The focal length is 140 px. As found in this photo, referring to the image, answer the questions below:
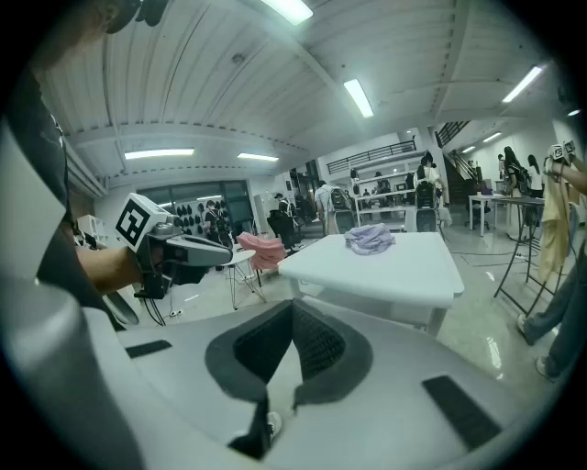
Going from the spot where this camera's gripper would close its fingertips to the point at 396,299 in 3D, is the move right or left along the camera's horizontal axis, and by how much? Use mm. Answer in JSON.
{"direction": "right", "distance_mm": 317}

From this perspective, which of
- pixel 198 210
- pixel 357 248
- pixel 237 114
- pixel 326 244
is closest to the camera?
pixel 357 248

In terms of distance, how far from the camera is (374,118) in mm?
2420

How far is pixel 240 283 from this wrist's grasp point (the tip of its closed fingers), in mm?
2541

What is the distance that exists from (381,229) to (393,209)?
2994 millimetres

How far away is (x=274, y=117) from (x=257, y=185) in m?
3.085

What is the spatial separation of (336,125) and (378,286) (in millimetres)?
3640

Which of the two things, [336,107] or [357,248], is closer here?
[357,248]

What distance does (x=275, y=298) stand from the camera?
171.3 cm

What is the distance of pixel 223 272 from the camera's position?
3057mm

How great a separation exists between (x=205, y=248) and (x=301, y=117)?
3.146 metres

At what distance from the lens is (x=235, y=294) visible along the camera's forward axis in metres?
1.963

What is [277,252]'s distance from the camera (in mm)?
2080

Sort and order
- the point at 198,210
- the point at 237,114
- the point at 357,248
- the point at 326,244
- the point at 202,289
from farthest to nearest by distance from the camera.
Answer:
the point at 198,210, the point at 202,289, the point at 237,114, the point at 326,244, the point at 357,248

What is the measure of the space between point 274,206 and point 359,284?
15.586 feet

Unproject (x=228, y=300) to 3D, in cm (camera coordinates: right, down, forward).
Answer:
(-92.7, 97.2, 181.3)

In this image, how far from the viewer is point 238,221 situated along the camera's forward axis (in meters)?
4.722

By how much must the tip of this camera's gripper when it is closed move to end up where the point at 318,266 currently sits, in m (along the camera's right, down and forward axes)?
(0.127, 0.095, 0.511)

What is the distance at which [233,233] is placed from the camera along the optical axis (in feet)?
15.006

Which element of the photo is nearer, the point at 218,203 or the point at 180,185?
the point at 180,185

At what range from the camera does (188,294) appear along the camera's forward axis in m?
2.123

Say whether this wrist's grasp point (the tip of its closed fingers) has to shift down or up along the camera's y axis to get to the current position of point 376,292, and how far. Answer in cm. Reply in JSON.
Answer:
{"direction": "down", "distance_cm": 12.8}

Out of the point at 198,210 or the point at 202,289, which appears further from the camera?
the point at 198,210

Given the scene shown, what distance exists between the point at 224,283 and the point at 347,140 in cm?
483.9

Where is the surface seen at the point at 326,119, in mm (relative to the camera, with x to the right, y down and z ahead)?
(743, -2456, 2437)

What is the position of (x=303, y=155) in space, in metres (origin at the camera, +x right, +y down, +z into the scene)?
(0.343, -2.502, 4.066)

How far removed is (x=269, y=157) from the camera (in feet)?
10.689
